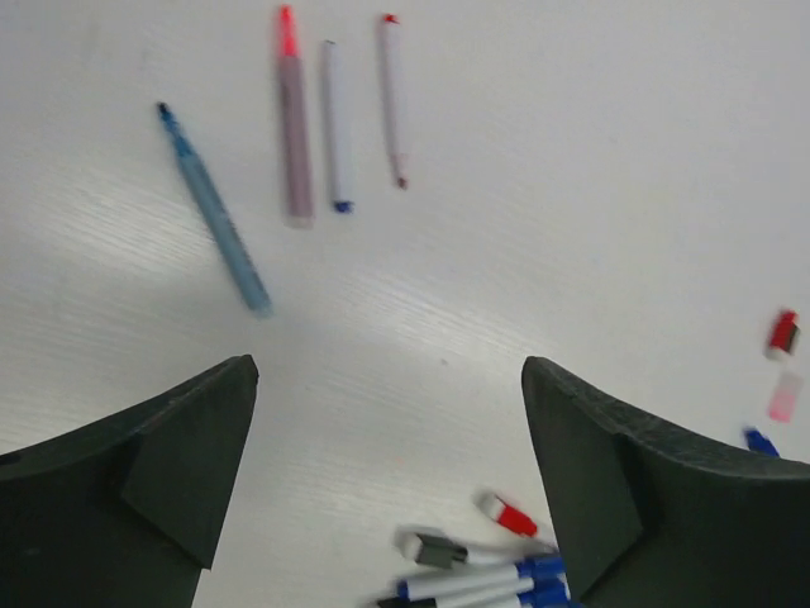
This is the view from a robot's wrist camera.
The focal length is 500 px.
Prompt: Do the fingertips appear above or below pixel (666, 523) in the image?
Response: above

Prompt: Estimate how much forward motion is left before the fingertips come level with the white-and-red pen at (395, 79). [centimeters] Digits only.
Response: 18

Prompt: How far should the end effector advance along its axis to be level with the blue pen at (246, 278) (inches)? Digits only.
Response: 3

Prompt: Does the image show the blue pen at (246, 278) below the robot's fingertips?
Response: no

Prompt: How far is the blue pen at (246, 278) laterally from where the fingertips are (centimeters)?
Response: left 7

